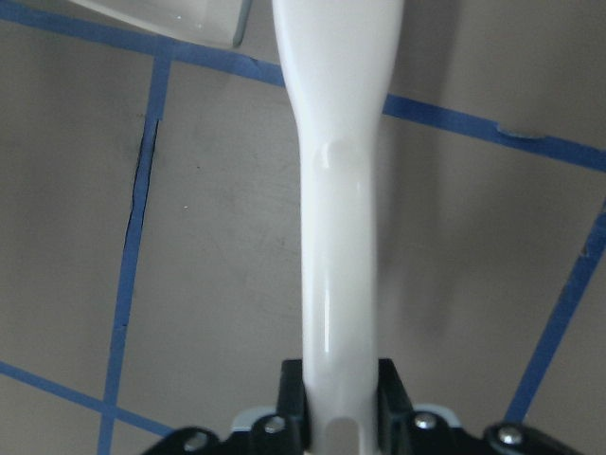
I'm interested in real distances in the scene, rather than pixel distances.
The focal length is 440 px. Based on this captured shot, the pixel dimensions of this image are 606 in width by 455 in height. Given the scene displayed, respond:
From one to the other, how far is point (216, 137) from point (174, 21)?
2.43 inches

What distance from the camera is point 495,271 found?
228 millimetres

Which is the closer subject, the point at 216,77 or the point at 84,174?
the point at 216,77

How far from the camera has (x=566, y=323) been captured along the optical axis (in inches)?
8.95

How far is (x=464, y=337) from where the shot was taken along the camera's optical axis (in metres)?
0.239

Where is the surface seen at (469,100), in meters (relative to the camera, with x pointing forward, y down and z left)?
(0.211, -0.061, -0.079)

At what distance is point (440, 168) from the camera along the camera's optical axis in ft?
0.725

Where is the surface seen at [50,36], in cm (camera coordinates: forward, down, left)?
(24.3, -10.7, 14.1)

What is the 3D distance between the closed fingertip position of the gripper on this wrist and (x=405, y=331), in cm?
9.5

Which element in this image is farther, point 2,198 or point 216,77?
point 2,198

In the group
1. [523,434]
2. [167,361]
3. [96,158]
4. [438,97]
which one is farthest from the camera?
[167,361]

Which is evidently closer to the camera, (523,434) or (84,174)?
(523,434)

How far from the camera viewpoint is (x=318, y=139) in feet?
0.450

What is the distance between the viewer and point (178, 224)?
0.255 meters

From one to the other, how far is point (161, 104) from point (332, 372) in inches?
6.94

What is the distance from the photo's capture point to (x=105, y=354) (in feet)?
0.941

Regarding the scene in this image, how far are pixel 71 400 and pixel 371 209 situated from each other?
27.3cm

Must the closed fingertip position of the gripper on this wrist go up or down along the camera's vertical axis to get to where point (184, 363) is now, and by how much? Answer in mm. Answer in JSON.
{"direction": "down", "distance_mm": 27}

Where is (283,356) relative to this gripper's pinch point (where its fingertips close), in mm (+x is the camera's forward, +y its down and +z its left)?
(103, 19, 24)

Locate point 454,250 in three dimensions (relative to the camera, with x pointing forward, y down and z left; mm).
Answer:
(229, 11, -79)

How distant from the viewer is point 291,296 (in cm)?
25.3

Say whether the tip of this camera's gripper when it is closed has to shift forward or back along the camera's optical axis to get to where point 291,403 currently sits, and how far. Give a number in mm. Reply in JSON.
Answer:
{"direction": "back", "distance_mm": 32}

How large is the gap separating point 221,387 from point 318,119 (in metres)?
0.201

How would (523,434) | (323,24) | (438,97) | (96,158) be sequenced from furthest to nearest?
1. (96,158)
2. (438,97)
3. (323,24)
4. (523,434)

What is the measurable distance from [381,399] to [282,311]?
0.401 ft

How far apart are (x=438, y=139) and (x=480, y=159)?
0.023 metres

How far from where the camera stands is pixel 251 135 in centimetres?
23.5
